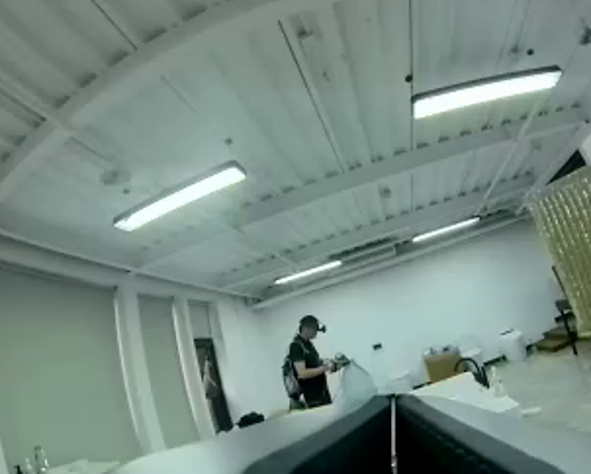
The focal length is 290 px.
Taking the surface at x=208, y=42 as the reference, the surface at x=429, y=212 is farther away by nine feet.
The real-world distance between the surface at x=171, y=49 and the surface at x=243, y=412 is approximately sixteen feet.
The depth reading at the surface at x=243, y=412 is fifteen feet.
